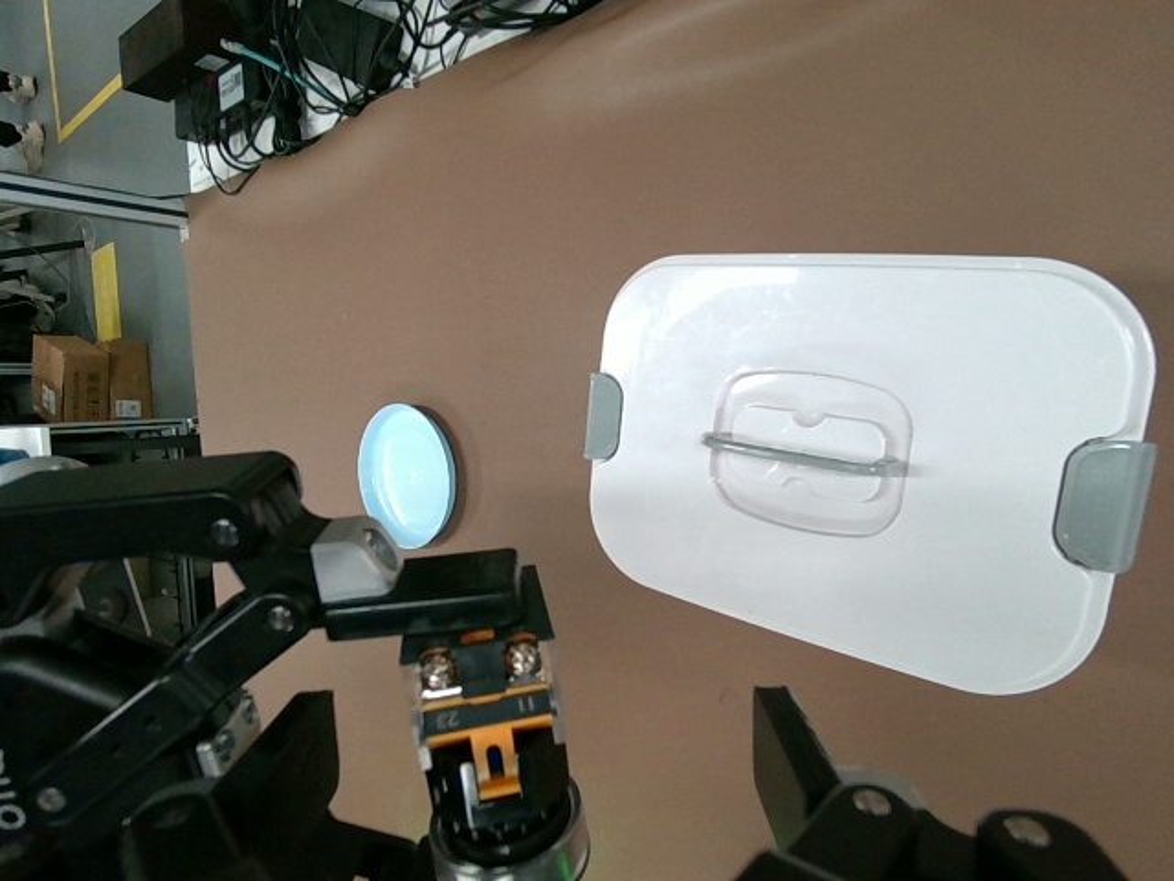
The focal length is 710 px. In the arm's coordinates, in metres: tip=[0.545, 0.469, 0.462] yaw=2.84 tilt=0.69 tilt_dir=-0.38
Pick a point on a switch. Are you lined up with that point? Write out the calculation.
Switch: at (487, 705)
Where the gripper would land if lowered straight down: (907, 517)
Gap right in the picture ≈ 0.018 m (measured parallel to the ground, though from here the point appears left of the landing spot)
Gap up in the picture ≈ 0.016 m (measured parallel to the ground, though from here the point appears below the landing spot)
Picture right, in the arm's axes = (cos(yaw), sin(yaw)) = (cos(2.84), sin(2.84)) = (-0.955, 0.297)
Picture up, in the arm's axes = (-sin(yaw), cos(yaw)) = (-0.297, -0.955)
Move = gap right × picture right + gap up × picture up = 0.018 × (-0.955, 0.297) + 0.016 × (-0.297, -0.955) = (-0.022, -0.010) m
New position = tip + move = (0.545, 0.469) + (-0.022, -0.010) = (0.523, 0.459) m
Length of the move = √((-0.022)² + (-0.010)²) = 0.024 m
Lined up (within 0.02 m)? 0.024 ≥ 0.02, so no
